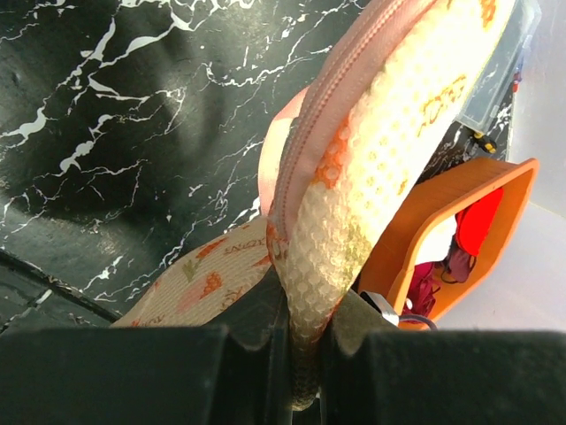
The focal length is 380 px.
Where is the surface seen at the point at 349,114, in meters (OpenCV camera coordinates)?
(0.014, -0.020, 0.077)

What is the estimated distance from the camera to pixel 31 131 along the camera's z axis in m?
0.264

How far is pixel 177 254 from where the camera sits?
0.387 metres

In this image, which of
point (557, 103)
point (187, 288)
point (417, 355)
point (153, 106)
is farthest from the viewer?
point (557, 103)

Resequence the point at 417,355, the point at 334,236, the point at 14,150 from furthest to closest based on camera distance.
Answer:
the point at 14,150, the point at 334,236, the point at 417,355

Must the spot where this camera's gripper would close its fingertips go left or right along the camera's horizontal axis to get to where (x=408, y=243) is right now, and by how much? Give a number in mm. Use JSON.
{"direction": "right", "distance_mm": 158}

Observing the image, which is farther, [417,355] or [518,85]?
[518,85]

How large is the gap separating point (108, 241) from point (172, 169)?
82 mm

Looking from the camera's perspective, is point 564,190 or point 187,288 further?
point 564,190

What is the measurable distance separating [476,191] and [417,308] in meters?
0.227

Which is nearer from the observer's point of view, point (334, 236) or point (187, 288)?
point (334, 236)

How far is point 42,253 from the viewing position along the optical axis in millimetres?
308

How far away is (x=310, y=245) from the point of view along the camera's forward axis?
0.279ft

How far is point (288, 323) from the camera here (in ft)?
0.289

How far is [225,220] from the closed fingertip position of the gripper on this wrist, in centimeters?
26.6

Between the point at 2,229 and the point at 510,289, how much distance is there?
2.918 ft

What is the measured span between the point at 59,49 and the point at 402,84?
255 mm

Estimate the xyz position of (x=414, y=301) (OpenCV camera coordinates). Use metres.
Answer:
(0.225, 0.152, 0.637)

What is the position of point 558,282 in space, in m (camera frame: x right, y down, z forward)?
(0.596, 0.150, 0.776)

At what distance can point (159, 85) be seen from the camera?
30.0 centimetres

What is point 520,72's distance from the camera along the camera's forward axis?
0.668 meters

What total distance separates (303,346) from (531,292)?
886mm

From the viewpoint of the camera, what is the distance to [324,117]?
0.263 ft

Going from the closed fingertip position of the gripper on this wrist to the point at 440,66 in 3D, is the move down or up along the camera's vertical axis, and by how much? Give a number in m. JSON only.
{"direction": "up", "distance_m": 0.049}

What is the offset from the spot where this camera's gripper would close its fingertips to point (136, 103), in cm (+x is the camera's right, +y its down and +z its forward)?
(-11.8, -10.1, 14.7)

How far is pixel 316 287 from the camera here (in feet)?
0.286

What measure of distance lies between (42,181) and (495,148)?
0.724 meters
